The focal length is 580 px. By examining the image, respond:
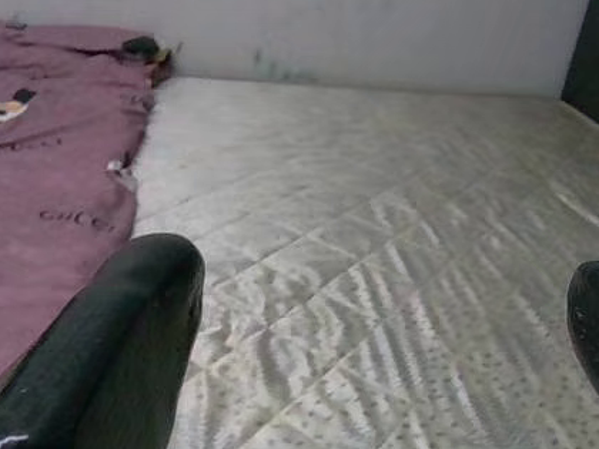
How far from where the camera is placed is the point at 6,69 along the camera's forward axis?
1175 millimetres

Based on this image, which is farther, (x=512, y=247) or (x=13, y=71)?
(x=13, y=71)

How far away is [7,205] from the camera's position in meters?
0.80

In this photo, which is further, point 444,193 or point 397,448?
point 444,193

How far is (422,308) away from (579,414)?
0.21m

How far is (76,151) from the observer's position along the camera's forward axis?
93.3cm

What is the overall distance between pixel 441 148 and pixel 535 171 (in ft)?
0.63

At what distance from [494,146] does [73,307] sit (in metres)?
1.24

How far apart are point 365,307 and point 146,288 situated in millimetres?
642

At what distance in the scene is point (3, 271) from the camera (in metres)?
0.68

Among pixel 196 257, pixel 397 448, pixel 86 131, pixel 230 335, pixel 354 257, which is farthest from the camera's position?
pixel 86 131

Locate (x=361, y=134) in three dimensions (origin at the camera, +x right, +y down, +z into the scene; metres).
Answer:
(0.128, -0.183, 1.193)

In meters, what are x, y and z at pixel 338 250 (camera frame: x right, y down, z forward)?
(0.056, 0.037, 0.813)

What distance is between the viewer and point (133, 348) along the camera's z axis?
7.2 cm

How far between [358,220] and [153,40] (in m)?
0.68

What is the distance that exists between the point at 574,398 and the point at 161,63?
1.09 metres

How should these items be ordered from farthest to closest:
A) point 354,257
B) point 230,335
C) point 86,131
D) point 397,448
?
point 86,131
point 354,257
point 230,335
point 397,448

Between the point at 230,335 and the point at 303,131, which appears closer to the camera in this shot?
the point at 230,335

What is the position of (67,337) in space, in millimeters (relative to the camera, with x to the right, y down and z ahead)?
(-27, 13, 70)

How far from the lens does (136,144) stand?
3.360ft

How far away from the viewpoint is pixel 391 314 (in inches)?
27.53

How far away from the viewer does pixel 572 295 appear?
3.84 inches

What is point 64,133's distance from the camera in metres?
0.99
